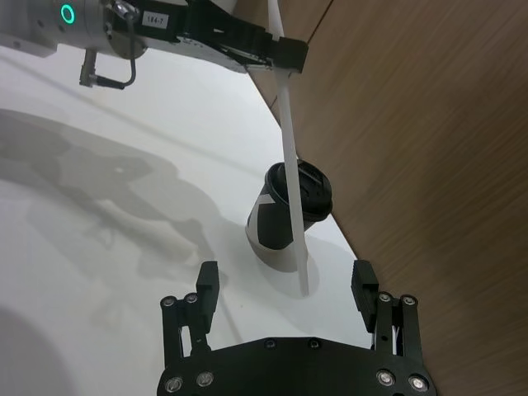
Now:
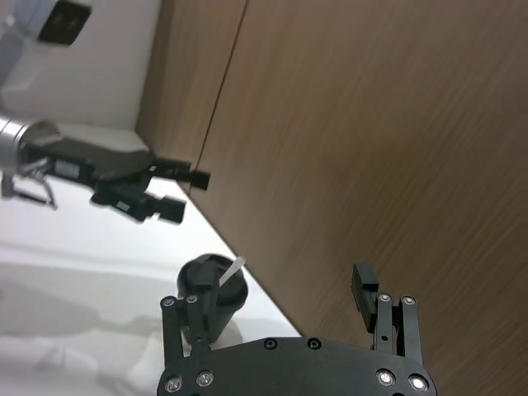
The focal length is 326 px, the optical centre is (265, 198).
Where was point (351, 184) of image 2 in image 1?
[477, 123]
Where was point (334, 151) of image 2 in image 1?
[467, 82]
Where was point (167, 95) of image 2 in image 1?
out of view
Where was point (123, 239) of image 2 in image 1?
[207, 132]
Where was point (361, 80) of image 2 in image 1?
out of view
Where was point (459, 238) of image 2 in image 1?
out of view
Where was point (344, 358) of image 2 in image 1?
on the gripper
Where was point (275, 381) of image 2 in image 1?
on the gripper
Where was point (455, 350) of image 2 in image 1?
out of view
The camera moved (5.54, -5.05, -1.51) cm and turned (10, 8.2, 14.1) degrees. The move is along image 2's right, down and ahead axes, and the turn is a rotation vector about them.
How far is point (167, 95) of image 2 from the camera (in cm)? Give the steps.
Match in image 1: out of view, so can't triangulate
Depth ≈ 81.8 cm
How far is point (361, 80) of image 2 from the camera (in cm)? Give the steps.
Match in image 1: out of view, so can't triangulate
Depth ≈ 41.8 cm
